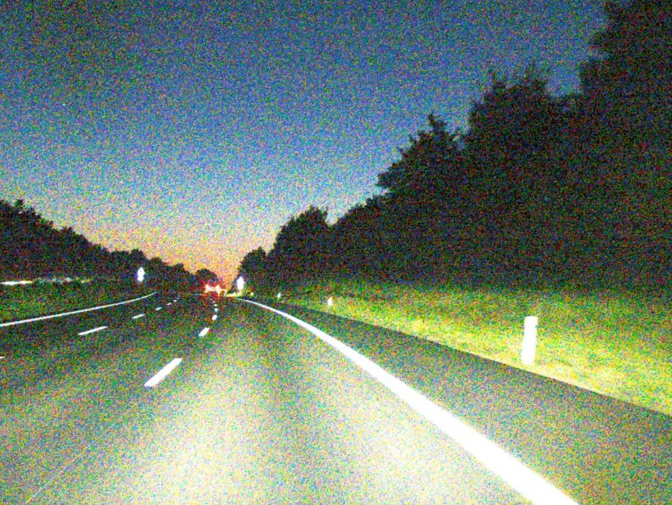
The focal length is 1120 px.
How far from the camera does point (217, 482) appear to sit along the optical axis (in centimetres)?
883

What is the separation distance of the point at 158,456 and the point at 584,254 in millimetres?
25245

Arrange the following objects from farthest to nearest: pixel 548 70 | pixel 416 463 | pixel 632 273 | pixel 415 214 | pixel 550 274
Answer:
pixel 415 214
pixel 548 70
pixel 550 274
pixel 632 273
pixel 416 463

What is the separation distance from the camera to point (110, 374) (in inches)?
763

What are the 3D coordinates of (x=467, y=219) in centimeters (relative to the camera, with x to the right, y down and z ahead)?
(607, -144, 5201)

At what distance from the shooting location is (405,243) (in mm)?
63332

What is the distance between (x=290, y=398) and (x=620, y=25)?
63.4 ft

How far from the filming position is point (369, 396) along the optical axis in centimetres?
1600

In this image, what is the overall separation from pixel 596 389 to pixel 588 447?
683 centimetres

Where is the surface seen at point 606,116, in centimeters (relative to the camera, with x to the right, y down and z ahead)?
(859, -411, 3594)

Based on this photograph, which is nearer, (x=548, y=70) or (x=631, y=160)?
(x=631, y=160)

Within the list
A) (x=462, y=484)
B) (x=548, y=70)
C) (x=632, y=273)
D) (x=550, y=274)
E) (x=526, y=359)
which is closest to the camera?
(x=462, y=484)

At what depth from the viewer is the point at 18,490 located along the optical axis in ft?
27.4

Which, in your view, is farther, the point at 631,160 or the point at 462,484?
the point at 631,160

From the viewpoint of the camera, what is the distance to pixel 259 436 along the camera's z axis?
11712mm

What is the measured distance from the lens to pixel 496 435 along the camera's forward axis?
12.0 metres

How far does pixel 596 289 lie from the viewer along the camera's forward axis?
31.3 m

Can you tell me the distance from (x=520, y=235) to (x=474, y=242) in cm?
1174

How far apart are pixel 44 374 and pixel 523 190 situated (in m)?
27.4

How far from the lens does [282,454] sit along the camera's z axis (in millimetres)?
10333

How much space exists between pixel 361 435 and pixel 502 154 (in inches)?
1638

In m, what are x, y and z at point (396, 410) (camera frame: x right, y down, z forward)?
(0.76, 1.89, 14.03)

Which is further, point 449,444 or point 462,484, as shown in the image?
point 449,444
